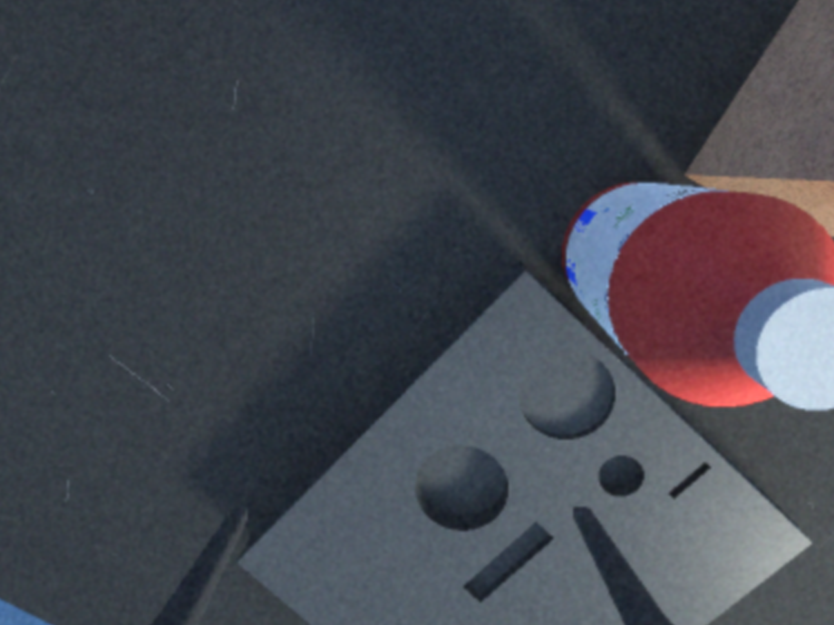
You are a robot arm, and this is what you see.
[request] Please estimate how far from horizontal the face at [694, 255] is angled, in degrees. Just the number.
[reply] 58
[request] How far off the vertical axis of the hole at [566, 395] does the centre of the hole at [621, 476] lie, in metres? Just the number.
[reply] 0.050
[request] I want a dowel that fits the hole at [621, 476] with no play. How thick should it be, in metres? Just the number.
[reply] 0.022
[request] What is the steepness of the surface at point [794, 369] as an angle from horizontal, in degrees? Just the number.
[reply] 0
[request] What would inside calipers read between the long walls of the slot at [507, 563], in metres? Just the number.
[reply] 0.013
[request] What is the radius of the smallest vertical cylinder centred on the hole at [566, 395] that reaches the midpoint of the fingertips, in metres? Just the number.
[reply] 0.067
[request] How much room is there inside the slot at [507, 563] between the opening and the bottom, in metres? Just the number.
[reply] 0.007
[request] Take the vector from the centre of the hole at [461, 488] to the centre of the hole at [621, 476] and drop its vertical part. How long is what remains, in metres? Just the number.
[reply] 0.078
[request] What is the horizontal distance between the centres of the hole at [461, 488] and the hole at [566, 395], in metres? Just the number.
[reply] 0.071
